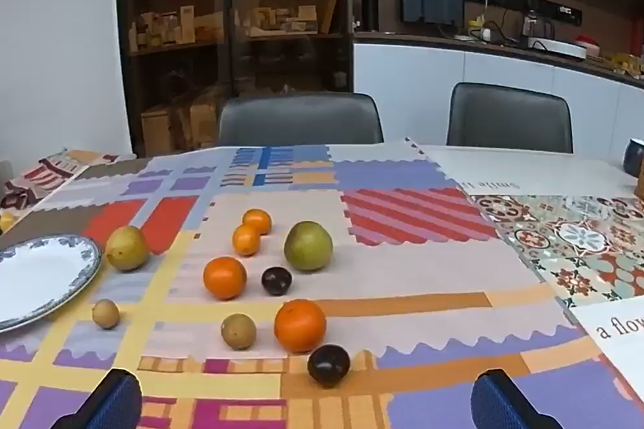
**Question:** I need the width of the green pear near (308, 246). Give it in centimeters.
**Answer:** 4.8

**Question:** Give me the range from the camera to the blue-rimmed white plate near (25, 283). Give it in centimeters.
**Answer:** 38.2

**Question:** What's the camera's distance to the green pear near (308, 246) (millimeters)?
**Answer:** 380

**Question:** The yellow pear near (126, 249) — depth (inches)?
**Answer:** 15.3

